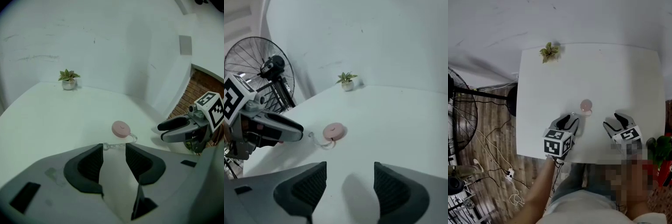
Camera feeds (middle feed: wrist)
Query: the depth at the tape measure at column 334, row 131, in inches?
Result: 7.9 inches, roughly.
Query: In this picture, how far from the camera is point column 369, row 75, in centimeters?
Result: It's about 40.4 centimeters away.
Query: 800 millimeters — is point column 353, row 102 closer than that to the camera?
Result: yes
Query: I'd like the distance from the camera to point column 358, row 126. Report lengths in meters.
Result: I'd say 0.207 meters.
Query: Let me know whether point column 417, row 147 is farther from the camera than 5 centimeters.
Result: yes
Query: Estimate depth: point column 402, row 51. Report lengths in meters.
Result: The depth is 0.248 meters.
